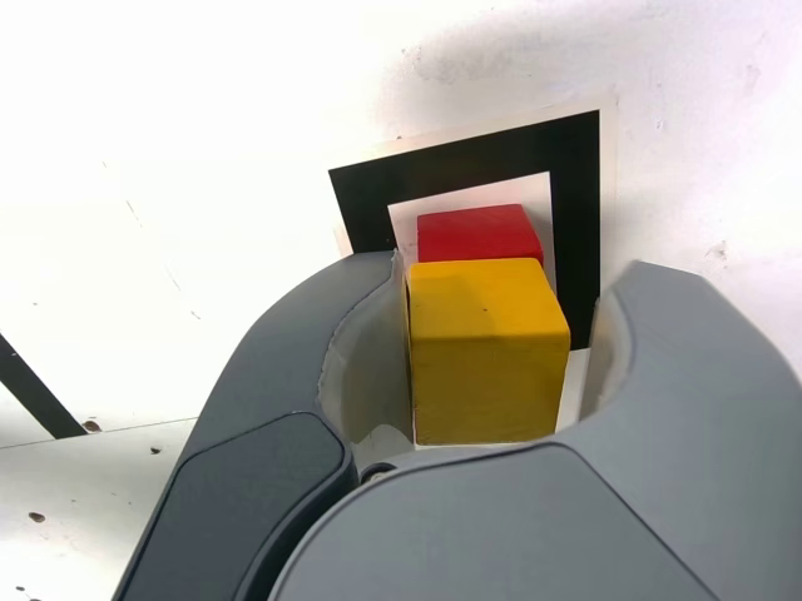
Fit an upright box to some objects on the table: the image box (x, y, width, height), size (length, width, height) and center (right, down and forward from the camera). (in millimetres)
- red block: [417, 204, 127, 61], [39, 5, 39], [25, -25, 171] mm

